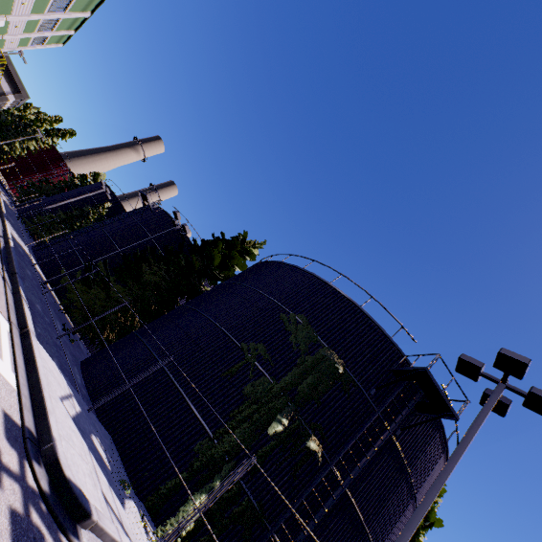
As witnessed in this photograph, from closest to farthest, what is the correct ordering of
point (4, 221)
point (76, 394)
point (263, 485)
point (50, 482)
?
point (50, 482), point (76, 394), point (263, 485), point (4, 221)

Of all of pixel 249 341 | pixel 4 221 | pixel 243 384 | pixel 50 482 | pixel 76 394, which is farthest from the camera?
pixel 4 221

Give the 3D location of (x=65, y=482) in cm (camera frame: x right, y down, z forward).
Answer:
(-330, 340, 473)

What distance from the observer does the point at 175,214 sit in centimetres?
2327

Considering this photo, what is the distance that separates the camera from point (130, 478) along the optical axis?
32.5 ft

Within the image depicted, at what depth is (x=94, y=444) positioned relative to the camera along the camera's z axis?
7.73 meters

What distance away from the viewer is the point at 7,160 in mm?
64217

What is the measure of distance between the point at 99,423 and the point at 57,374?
9.36 feet

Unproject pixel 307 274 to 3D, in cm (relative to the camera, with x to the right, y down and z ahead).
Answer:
(208, 22, 1760)

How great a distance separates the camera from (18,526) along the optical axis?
3.42 metres

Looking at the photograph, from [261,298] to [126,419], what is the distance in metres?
8.18

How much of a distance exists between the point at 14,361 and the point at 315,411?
10.2 m

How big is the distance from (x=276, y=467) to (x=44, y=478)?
8.50 m

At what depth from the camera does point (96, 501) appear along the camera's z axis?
5.45 meters

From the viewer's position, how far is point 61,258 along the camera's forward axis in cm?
2613

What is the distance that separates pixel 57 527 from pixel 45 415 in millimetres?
2035

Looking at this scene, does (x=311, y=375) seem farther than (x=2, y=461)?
Yes

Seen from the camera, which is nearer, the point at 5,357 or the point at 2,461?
the point at 2,461

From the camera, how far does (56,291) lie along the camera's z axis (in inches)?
957

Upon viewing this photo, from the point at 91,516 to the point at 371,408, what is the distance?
1134cm

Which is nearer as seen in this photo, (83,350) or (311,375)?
(311,375)

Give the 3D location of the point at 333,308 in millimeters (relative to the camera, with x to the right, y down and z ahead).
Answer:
(3156, 1938, 15605)

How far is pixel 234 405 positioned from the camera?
11.9m
